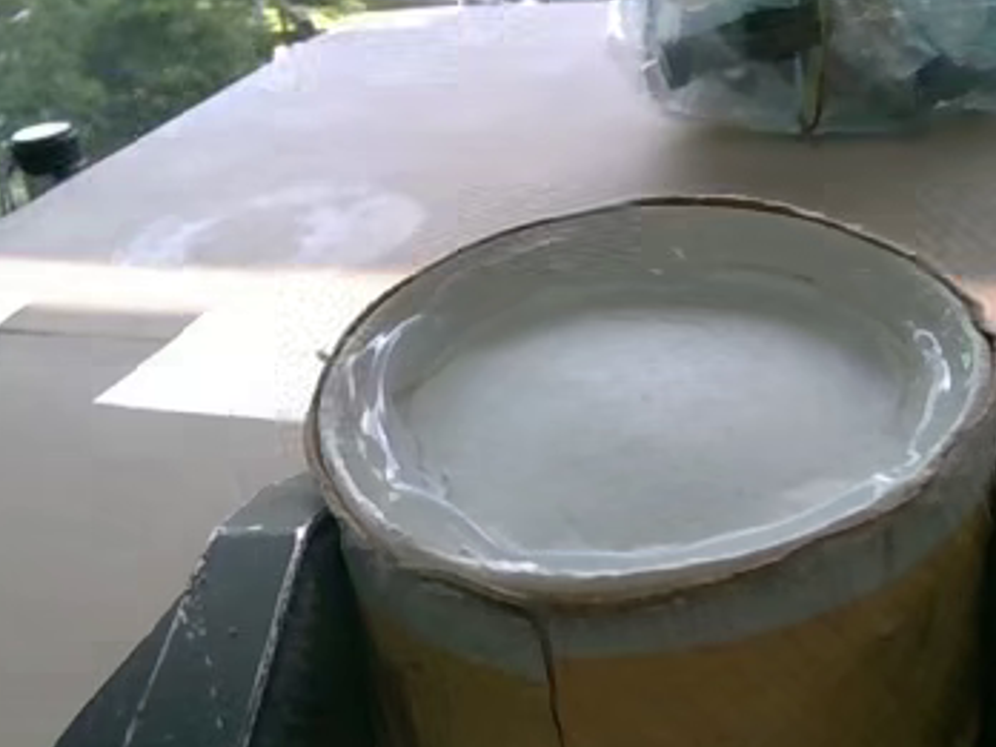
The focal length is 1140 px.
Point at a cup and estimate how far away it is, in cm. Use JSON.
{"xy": [653, 456], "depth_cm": 8.1}
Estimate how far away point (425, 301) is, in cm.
10.1
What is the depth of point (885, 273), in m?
0.092
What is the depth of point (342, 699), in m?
0.079
